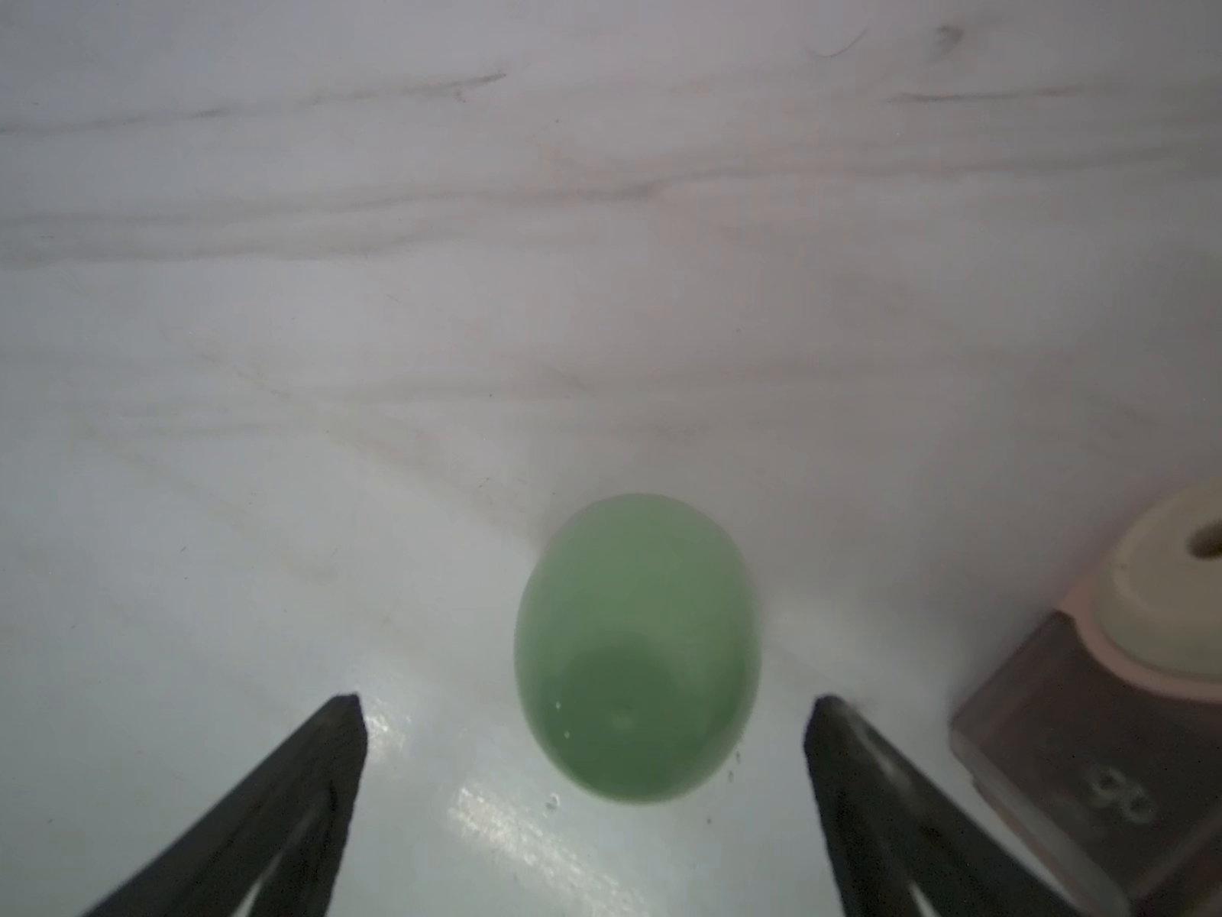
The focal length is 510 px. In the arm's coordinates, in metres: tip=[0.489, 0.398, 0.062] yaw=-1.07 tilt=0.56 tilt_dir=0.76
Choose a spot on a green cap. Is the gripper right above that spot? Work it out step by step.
Green cap: at (636, 634)
Where the gripper would land: (585, 732)
Gap right in the picture ≈ 0.010 m
Gap up in the picture ≈ 0.018 m
Picture right, in the arm's axes = (cos(yaw), sin(yaw)) = (cos(-1.07), sin(-1.07)) = (0.480, -0.877)
Picture up, in the arm's axes = (-sin(yaw), cos(yaw)) = (0.877, 0.480)
Move = gap right × picture right + gap up × picture up = 0.010 × (0.480, -0.877) + 0.018 × (0.877, 0.480) = (0.021, 0.000) m
New position = tip + move = (0.489, 0.398) + (0.021, 0.000) = (0.510, 0.398) m
Length of the move = √(0.021² + 0.000²) = 0.021 m
Lined up (within 0.02 m)? 0.021 ≥ 0.02, so no
